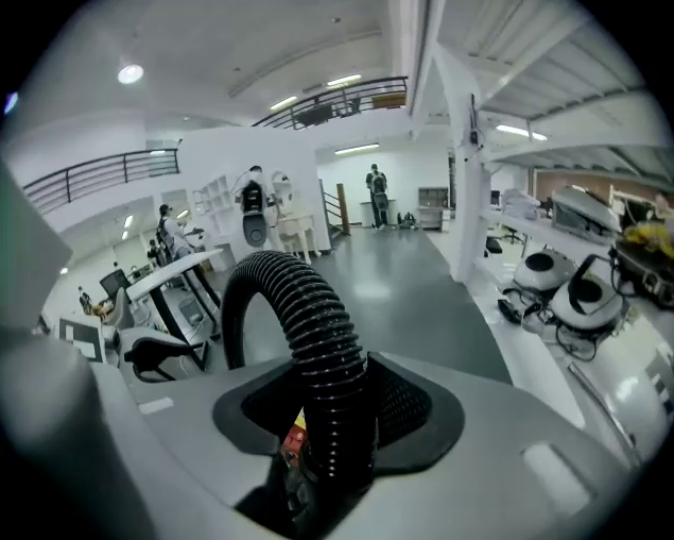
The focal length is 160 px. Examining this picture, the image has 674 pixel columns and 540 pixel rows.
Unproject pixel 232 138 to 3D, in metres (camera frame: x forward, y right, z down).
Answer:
(2.169, -1.884, -2.402)

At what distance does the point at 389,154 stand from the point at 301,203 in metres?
3.095

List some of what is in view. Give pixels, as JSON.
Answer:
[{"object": "hose", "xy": [316, 328]}]

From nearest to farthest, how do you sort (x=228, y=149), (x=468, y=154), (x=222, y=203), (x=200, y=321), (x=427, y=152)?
(x=468, y=154) → (x=200, y=321) → (x=228, y=149) → (x=222, y=203) → (x=427, y=152)

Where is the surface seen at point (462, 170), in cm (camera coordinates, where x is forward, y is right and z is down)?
(101.8, 103.0, -82.4)

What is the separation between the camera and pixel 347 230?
404.8 cm

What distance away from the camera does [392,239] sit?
10.133 ft

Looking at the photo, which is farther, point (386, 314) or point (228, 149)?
point (228, 149)

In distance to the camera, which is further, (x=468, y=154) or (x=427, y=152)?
(x=427, y=152)

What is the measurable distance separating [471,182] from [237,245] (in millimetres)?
3578

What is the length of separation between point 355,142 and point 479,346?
196.69 inches

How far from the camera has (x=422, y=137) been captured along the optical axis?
11.041 ft

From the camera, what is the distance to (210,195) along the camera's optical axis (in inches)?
108.11

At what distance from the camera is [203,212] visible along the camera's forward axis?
2929 millimetres

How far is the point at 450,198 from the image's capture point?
4037 millimetres

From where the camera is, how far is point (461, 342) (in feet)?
2.714

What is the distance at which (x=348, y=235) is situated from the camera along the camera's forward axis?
396.4cm

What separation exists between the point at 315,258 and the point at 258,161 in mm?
1996
